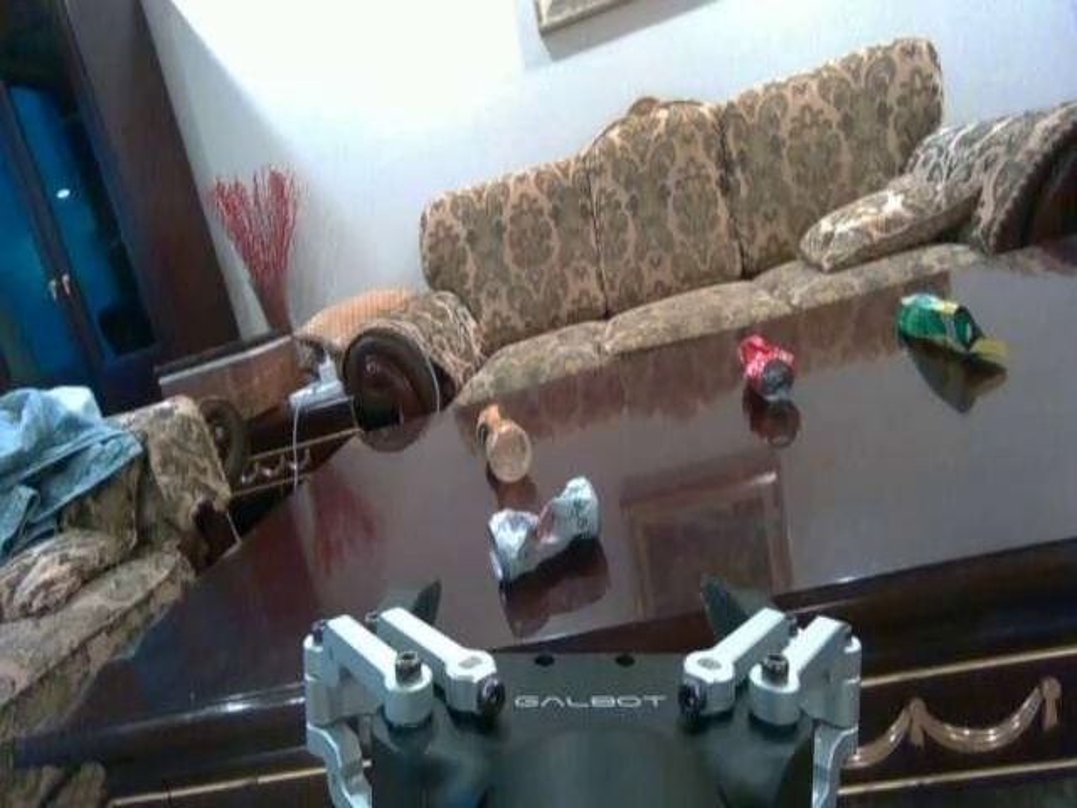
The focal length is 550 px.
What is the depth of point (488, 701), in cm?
16.7
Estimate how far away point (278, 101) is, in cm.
260.1
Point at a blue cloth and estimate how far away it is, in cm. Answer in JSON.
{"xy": [58, 450], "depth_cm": 126.3}
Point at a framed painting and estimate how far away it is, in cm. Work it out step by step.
Pixel: (709, 520)
Edge pixels: (633, 550), (783, 518)
Size in pixels = √((783 - 633)² + (550 - 518)²) = 153 px
Actual size ≈ 15.7 cm
Distance from the camera = focal length · actual size / size in pixels = 550 · 15.7 / 153 = 56.4 cm
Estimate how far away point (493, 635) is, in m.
0.53
